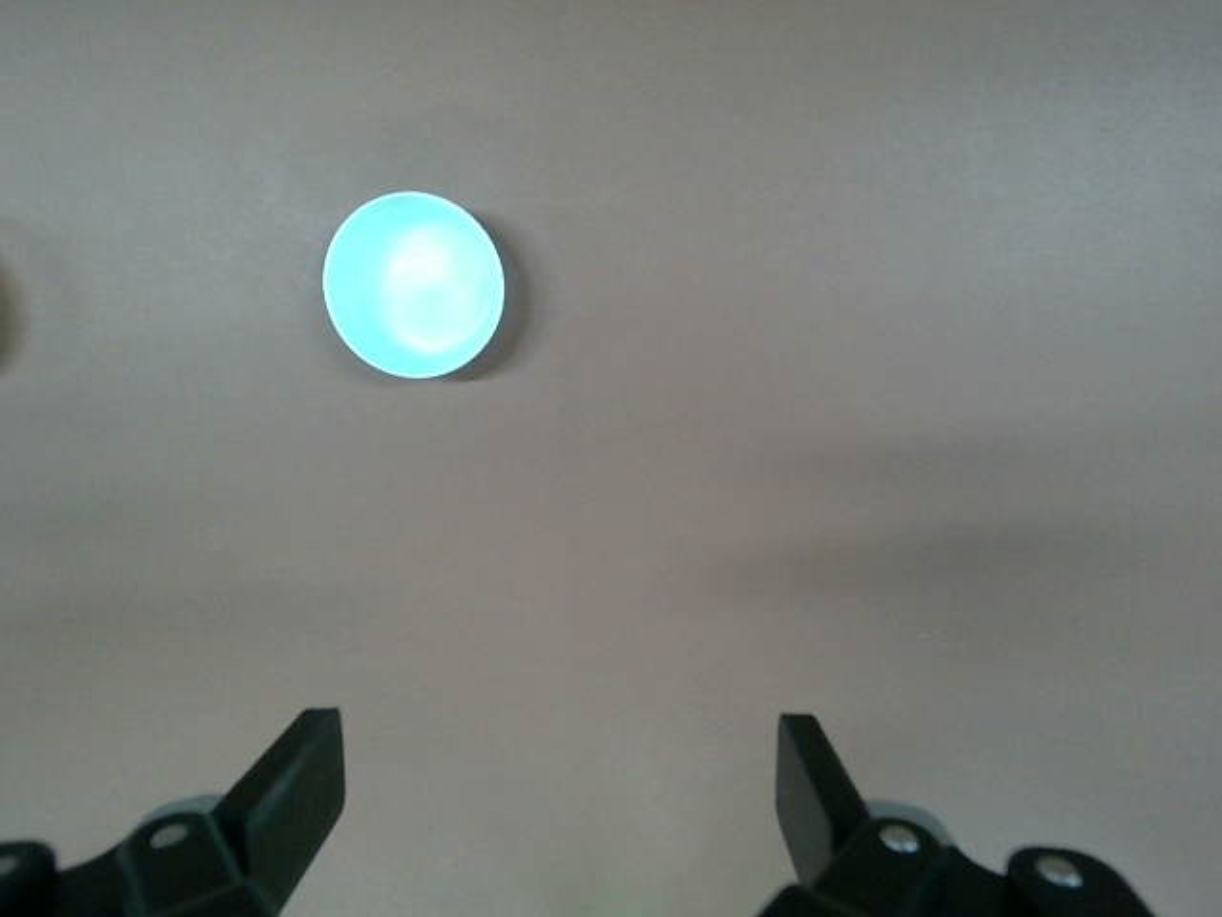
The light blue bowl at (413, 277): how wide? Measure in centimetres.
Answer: 12.2 cm
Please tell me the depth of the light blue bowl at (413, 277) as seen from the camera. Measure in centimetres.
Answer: 52.4 cm
